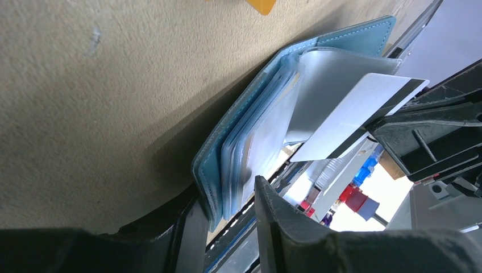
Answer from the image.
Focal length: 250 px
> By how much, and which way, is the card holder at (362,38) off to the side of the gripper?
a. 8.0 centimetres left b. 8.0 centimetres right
b
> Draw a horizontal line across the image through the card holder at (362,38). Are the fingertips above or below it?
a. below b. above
a
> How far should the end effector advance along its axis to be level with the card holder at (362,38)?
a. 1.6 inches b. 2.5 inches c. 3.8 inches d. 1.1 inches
b
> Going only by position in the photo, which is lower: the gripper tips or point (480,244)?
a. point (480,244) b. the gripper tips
a
